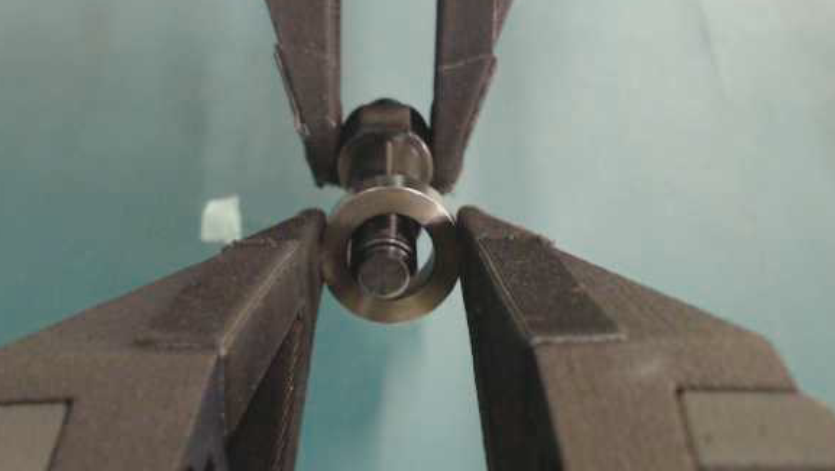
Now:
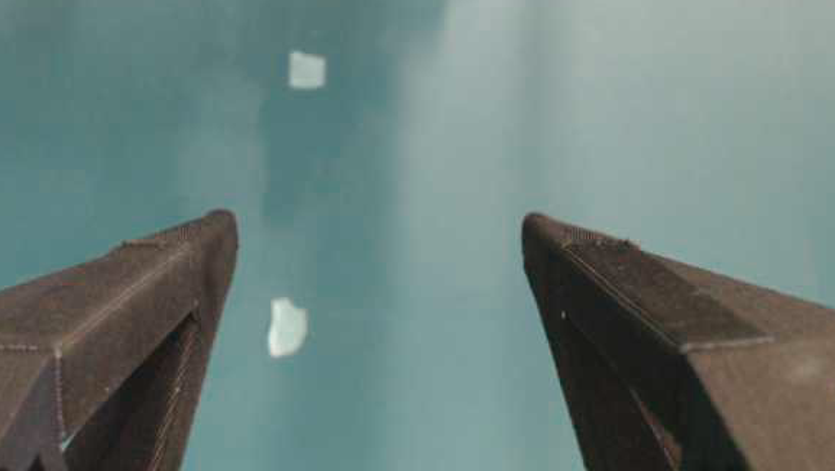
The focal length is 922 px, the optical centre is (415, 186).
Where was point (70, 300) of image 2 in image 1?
on the gripper
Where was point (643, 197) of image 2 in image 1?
out of view
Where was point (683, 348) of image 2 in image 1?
on the gripper
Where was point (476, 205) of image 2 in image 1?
out of view
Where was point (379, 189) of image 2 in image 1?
out of view
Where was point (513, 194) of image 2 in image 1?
out of view
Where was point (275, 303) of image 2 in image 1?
out of view
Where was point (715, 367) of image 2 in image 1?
on the gripper
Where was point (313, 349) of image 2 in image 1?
out of view
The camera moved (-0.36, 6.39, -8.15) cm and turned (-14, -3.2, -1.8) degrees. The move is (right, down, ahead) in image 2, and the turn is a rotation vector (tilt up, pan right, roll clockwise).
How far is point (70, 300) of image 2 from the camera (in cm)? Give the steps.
Match in image 1: it moves with the camera, so can't triangulate
Depth: about 9.3 cm
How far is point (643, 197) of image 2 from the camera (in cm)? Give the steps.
Match in image 1: out of view, so can't triangulate
Depth: about 29.9 cm
